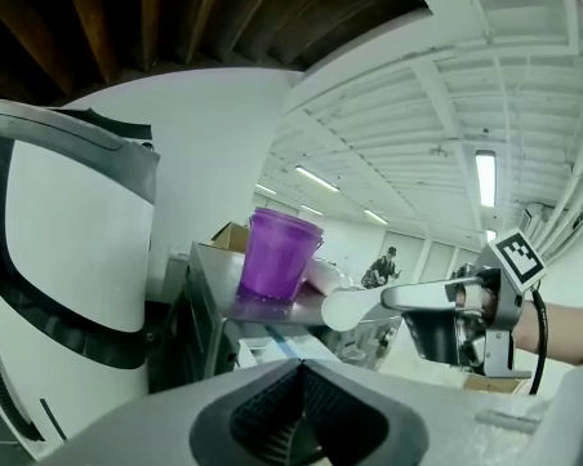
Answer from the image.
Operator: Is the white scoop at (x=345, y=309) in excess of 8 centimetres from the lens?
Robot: Yes.
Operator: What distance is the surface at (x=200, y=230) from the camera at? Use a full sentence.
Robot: The surface at (x=200, y=230) appears at a camera distance of 159 centimetres.
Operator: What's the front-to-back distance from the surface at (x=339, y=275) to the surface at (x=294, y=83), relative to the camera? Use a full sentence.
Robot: The surface at (x=294, y=83) sits deeper in the scene than the surface at (x=339, y=275), by 120 centimetres.
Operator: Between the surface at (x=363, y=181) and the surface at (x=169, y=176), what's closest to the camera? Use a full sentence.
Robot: Measured from the camera, the closer of the surface at (x=363, y=181) and the surface at (x=169, y=176) is the surface at (x=169, y=176).
